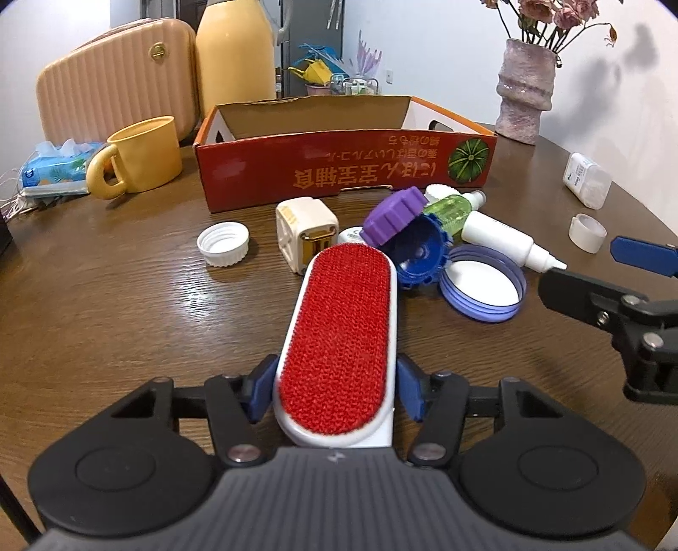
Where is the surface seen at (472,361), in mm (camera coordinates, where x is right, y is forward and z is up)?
(81, 175, -47)

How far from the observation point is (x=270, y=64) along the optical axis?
44.3 cm

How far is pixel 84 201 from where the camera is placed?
1.094 feet

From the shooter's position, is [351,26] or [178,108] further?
[351,26]

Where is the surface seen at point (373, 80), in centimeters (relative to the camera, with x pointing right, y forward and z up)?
(23.8, 178.8, 134.6)

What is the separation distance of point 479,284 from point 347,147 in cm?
17.2

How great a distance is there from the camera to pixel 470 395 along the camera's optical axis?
0.09m

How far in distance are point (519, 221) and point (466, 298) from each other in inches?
6.92

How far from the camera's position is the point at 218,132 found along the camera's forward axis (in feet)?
1.15

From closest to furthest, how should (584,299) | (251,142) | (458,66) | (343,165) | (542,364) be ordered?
1. (584,299)
2. (542,364)
3. (251,142)
4. (343,165)
5. (458,66)

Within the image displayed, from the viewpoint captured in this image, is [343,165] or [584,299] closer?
[584,299]

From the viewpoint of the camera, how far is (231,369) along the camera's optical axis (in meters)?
0.17

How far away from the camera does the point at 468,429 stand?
14.2cm

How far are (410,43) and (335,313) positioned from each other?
1793 mm

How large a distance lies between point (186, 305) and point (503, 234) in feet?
0.82

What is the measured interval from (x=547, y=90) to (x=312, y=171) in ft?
1.97

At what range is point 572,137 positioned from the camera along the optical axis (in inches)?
23.90

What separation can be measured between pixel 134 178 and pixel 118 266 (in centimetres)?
15.9

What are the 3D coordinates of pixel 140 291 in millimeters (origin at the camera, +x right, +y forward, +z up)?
(-151, 210, -7)

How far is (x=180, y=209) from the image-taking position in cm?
30.2

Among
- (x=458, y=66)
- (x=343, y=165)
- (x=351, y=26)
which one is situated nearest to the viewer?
(x=343, y=165)

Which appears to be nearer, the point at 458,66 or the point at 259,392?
the point at 259,392

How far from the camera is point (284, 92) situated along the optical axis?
8.843 ft
